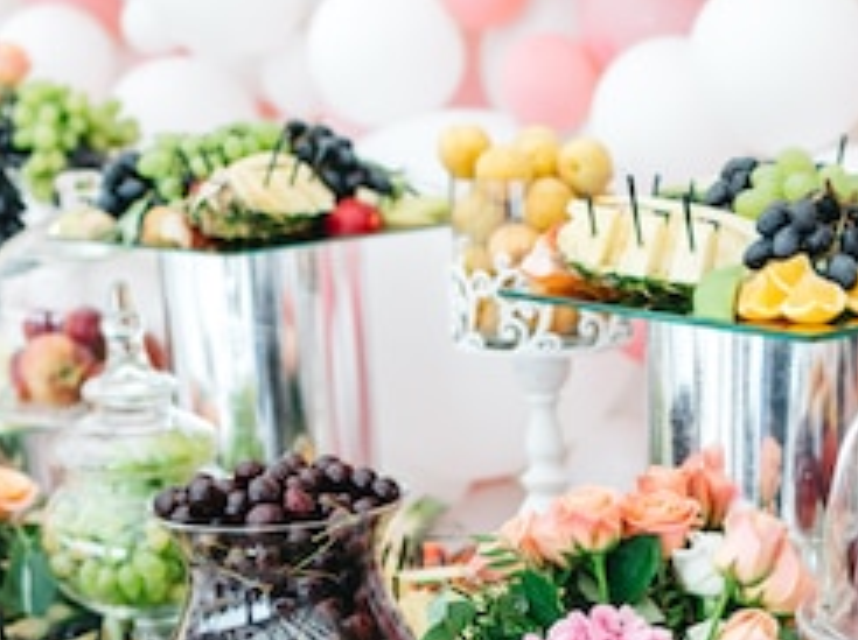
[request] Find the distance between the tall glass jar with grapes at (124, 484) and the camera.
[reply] 264.8cm
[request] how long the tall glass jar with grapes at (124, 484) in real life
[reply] 28.3cm
